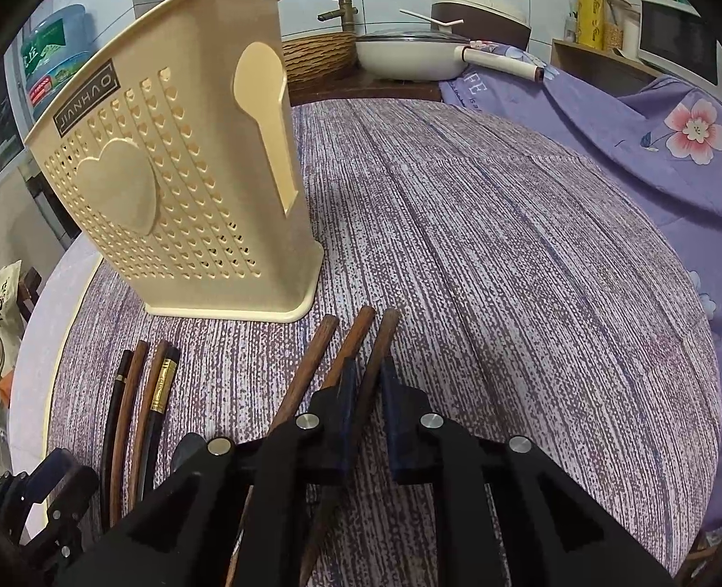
### does the purple striped cloth @ (508, 245) exceed 10 centimeters in distance from the camera
True or false? (Use "can't see it" if it's out of view.)
true

### Tell me which of the spot at pixel (498, 113) and the spot at pixel (415, 111) sits nearer to the lens.
That's the spot at pixel (415, 111).

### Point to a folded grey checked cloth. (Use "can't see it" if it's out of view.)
can't see it

### Say how far the spot at pixel (391, 207) is from the pan @ (409, 58). Give it in centimeters. (Use "can't see it" if it's out of view.)
Just about 51 centimeters.

